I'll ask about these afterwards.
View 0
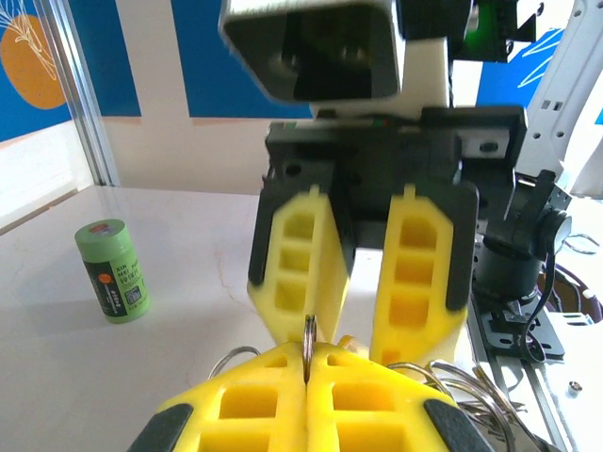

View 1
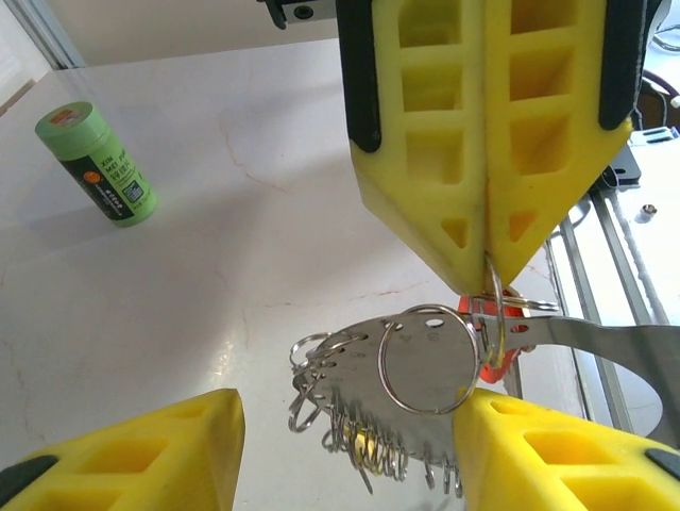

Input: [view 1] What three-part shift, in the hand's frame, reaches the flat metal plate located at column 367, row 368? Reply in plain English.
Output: Travel 5mm to the right, 2mm up and 12mm forward.
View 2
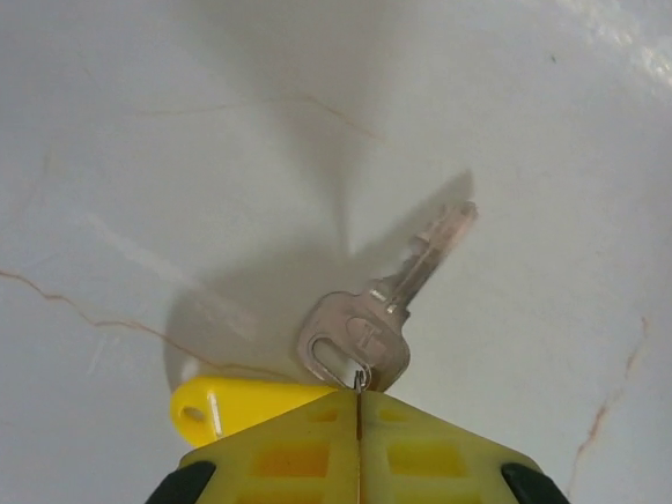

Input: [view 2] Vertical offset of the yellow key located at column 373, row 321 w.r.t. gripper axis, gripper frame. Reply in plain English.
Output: 9mm up relative to the gripper axis.
